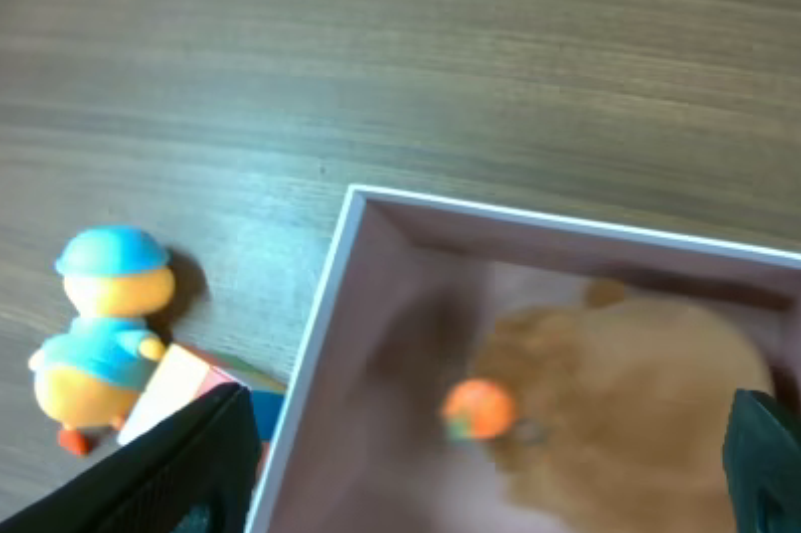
How far does the camera sit from the plush located at (622, 371)?
A: 0.125 m
B: 0.249 m
C: 0.496 m
Answer:
B: 0.249 m
Which way, and how far, should the hand shift sideways to be centered on the plush located at (622, 371)?
A: left: 0.050 m
B: right: 0.050 m
Answer:
B: right: 0.050 m
